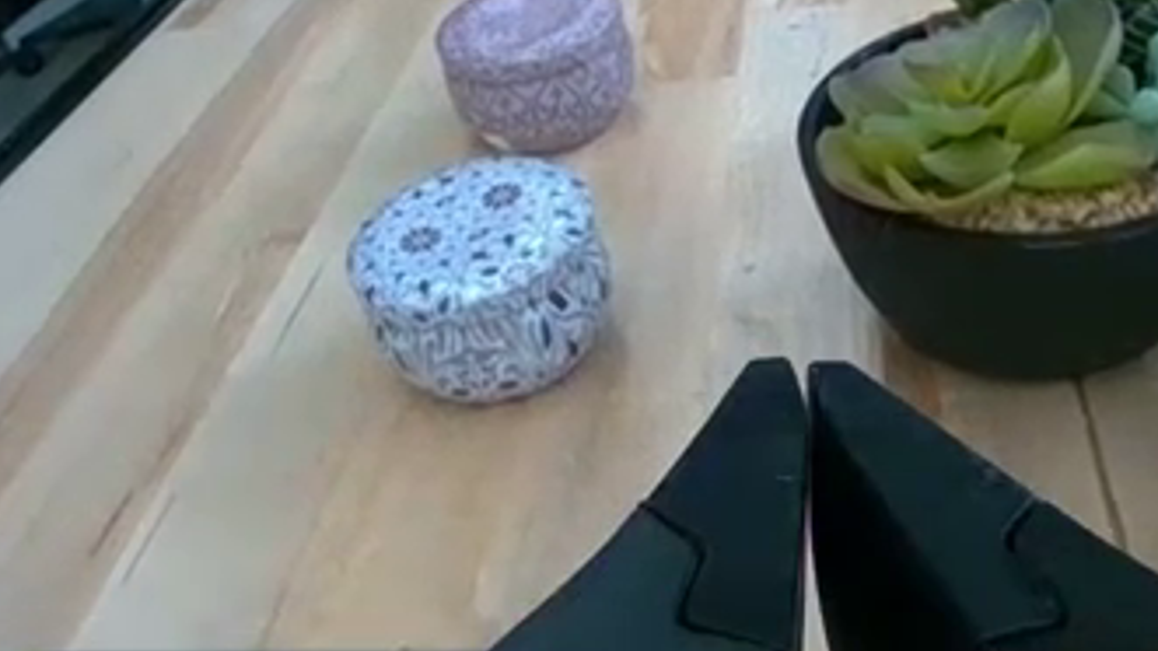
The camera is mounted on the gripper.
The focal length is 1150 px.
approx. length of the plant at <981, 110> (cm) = 6.2
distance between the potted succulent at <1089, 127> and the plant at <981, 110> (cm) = 2.1
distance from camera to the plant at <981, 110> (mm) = 223
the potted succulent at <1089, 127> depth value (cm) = 22.3
